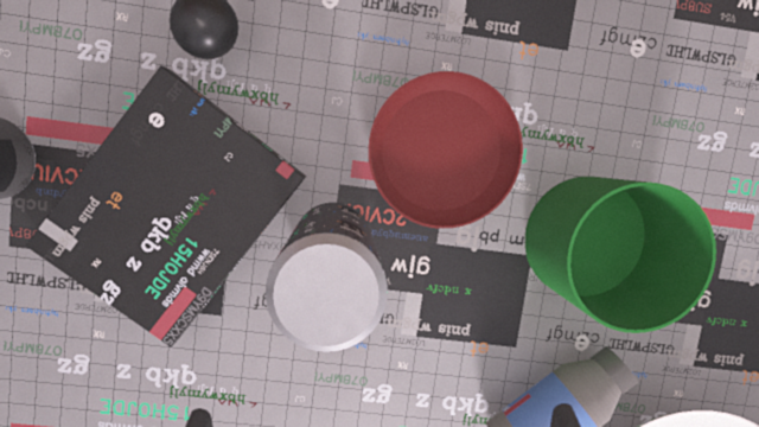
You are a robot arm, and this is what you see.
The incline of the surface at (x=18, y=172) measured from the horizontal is 90°.
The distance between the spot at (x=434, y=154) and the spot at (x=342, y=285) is 15.4 cm.
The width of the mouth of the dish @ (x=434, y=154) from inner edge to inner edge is 9.8 cm.
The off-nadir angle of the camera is 8°.
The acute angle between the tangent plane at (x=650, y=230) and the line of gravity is 1°.
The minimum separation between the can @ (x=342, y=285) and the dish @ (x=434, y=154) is 1.8 cm.
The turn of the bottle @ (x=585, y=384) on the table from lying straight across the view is 38°.
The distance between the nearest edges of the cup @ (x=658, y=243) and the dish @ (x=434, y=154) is 2.6 cm.
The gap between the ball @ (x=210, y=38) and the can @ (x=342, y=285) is 10.9 cm.
